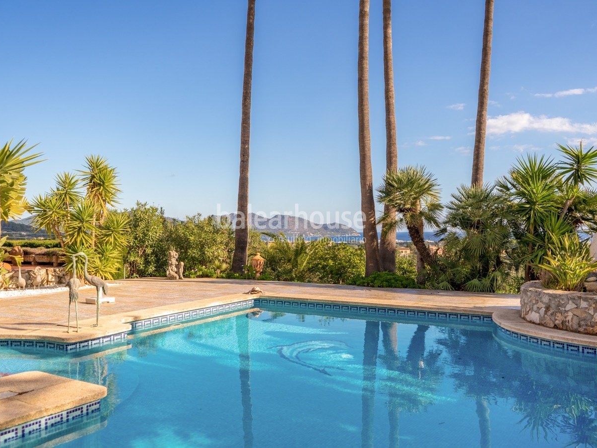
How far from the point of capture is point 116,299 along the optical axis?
9757 millimetres

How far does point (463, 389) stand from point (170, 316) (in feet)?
16.8

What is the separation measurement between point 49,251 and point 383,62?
12.5m

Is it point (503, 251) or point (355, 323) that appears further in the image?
point (503, 251)

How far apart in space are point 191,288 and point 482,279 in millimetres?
7304

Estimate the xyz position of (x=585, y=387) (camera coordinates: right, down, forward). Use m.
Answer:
(3.31, 1.89, 5.50)

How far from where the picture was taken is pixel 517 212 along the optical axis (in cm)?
1086

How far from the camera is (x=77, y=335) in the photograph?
6281 millimetres

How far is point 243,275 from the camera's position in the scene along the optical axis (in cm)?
1460

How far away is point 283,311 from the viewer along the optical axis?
10113 millimetres

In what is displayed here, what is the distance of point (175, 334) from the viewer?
774cm

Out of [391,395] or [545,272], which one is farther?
[545,272]

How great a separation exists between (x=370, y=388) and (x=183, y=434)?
224 centimetres

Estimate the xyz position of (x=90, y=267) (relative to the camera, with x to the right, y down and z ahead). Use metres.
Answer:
(-5.00, 1.03, 11.27)

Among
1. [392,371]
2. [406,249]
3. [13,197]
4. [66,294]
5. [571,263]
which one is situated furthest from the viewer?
[406,249]

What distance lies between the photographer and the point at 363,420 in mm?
4439

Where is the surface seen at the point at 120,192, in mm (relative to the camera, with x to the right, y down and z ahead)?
(-4722, -822, 12431)

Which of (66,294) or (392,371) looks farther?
(66,294)

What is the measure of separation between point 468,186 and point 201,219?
837 centimetres

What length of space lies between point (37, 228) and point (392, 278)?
8.97 m

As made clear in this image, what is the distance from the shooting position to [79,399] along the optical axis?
412 centimetres

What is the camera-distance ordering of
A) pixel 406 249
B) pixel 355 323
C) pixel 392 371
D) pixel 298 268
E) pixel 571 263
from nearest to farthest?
pixel 392 371, pixel 571 263, pixel 355 323, pixel 298 268, pixel 406 249

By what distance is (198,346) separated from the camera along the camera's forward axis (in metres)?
7.11
